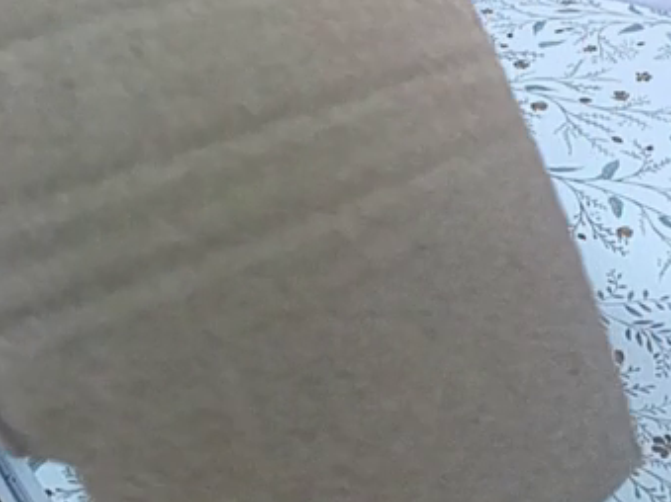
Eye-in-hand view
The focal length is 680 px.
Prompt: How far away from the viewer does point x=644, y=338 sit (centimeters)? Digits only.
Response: 36.8

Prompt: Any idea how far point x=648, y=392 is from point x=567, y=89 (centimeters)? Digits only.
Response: 30.9

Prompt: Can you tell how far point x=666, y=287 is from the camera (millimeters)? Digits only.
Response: 389

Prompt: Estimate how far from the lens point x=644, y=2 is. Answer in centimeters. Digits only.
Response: 64.9

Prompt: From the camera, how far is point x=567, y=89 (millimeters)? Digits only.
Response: 560

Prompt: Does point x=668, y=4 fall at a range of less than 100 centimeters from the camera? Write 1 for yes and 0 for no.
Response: 1

